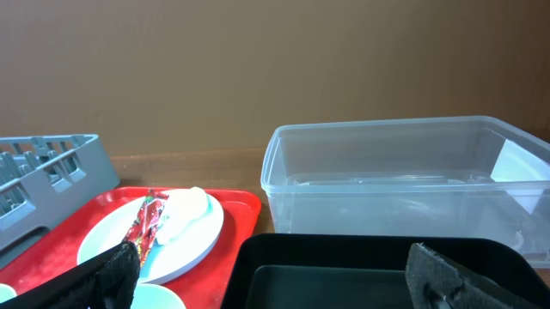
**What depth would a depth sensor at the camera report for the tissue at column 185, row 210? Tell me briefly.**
41.4 cm or so.

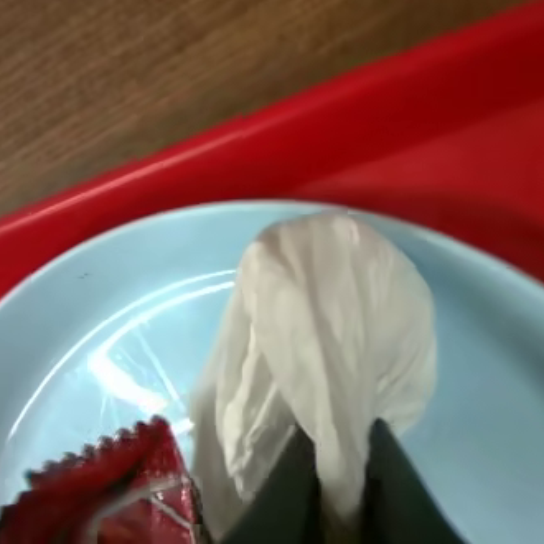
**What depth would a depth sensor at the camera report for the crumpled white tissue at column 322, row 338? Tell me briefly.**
8.9 cm or so.

